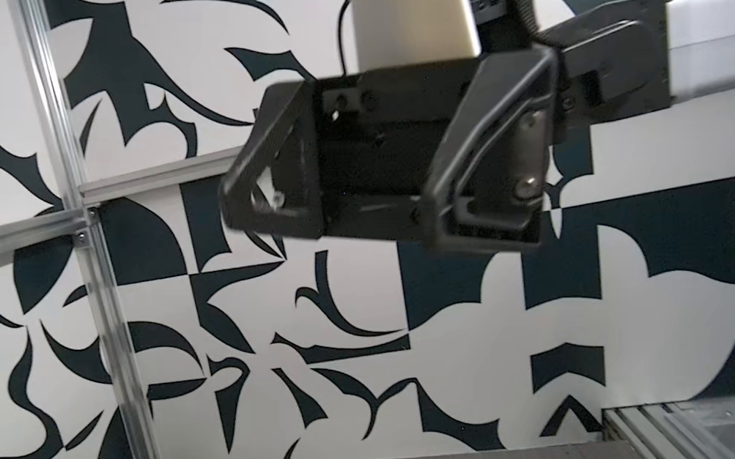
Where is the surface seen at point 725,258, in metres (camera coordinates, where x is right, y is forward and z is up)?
(0.457, 0.751, -0.043)

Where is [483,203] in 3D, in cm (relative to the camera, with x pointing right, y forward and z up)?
(3.9, 19.0, 0.8)

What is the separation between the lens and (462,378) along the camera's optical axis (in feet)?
2.513

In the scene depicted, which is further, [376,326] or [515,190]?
[376,326]

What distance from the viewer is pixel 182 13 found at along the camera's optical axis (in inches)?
27.29

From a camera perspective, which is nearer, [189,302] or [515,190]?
[515,190]

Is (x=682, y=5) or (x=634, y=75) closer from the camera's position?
(x=634, y=75)

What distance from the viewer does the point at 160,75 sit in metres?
0.703

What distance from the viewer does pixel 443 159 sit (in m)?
0.152

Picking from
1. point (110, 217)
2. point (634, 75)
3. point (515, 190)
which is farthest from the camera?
point (110, 217)

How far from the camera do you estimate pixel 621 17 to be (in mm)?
308

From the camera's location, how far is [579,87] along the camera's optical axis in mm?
290

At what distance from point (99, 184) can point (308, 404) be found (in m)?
0.463

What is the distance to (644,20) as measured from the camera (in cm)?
30.9

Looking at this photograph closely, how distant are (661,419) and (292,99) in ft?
2.432

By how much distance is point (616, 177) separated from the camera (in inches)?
28.73

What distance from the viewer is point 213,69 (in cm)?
70.4

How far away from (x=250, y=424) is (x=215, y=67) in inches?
20.86

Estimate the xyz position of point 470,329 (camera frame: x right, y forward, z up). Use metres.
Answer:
(0.143, 0.756, -0.140)

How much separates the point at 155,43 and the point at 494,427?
2.420ft

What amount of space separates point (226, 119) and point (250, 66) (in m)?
0.076

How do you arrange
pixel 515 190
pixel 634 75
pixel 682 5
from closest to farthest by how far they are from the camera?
pixel 515 190, pixel 634 75, pixel 682 5

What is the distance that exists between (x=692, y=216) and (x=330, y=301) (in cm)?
48.5
